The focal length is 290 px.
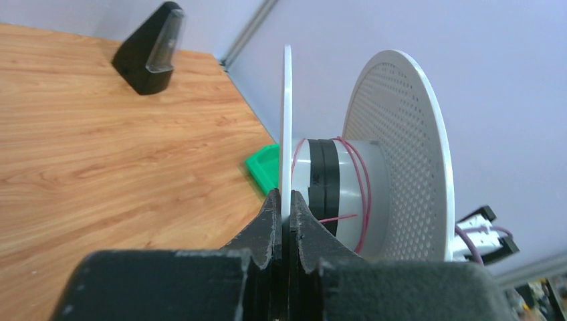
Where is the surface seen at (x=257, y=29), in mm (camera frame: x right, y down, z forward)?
(-106, -445, 961)

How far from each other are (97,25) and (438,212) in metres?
0.796

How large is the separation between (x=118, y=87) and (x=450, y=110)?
784 mm

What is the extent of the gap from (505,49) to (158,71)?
30.70 inches

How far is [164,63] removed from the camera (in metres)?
0.652

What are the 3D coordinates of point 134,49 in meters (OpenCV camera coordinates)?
(-0.331, -0.245, 0.616)

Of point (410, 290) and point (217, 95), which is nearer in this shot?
point (410, 290)

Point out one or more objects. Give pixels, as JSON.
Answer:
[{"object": "thin red cable", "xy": [360, 172]}]

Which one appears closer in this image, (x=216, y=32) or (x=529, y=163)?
(x=529, y=163)

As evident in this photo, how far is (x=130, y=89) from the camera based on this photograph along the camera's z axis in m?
0.646

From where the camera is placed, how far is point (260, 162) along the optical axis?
78.6cm

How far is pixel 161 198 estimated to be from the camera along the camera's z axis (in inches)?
21.35

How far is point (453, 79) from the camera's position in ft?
2.317

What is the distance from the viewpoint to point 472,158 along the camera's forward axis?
28.36 inches

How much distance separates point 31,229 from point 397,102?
48.5cm

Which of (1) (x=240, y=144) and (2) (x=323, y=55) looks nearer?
(1) (x=240, y=144)

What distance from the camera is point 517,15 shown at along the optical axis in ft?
2.037

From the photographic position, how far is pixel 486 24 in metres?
0.652
